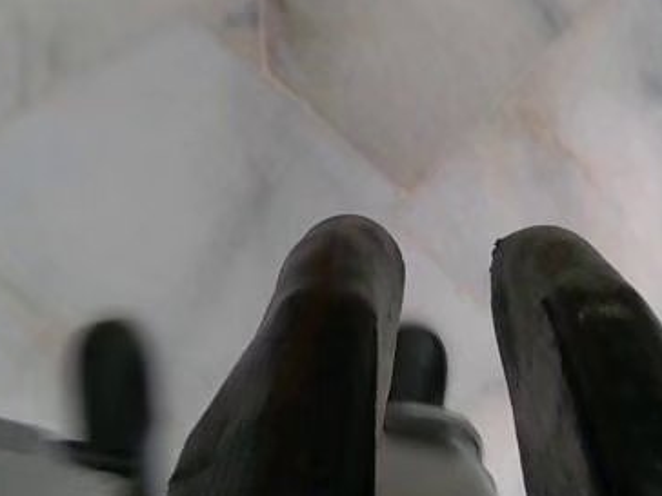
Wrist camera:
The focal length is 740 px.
* **true distance pixel [70, 148] to pixel [226, 33] (m):** 0.171
* **estimated depth of pixel [361, 113] (m):** 0.642
* **range to pixel [70, 148] (m):** 0.672
* **pixel [226, 33] range from camera (m):** 0.655
* **pixel [450, 260]–pixel [533, 57] distance (m):** 0.195
